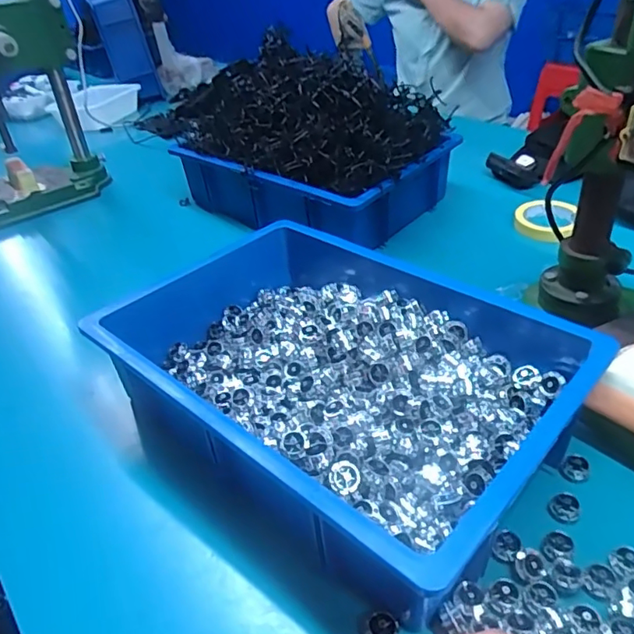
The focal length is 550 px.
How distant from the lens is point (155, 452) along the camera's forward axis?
1.898 ft

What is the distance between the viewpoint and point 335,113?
0.86 m

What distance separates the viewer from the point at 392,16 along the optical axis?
1.64 metres

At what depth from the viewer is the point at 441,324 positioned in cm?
58.3

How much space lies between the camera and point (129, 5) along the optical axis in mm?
2261

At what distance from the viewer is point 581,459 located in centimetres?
50.9

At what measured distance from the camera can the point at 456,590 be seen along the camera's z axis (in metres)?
0.42

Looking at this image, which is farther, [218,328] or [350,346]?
[218,328]

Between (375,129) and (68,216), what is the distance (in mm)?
779

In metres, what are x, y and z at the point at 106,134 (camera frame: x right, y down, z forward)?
(-0.668, -0.579, 1.743)

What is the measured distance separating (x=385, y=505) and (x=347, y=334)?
7.99 inches

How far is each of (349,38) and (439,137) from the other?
43.1 centimetres

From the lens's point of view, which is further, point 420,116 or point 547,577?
point 420,116

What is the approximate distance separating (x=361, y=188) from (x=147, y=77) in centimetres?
171.0

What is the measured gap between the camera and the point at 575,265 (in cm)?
62.3

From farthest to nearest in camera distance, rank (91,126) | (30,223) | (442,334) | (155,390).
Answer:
(91,126) → (30,223) → (442,334) → (155,390)

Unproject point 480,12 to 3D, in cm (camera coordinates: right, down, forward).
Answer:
(40.9, -76.2, 137.7)

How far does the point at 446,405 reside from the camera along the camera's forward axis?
0.51 metres

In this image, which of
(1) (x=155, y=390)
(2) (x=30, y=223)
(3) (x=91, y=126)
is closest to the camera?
(1) (x=155, y=390)

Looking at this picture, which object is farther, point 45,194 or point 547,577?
point 45,194

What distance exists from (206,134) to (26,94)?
5.416ft

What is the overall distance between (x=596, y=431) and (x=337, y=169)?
0.51m

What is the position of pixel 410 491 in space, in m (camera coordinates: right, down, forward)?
(0.080, 0.150, 0.474)
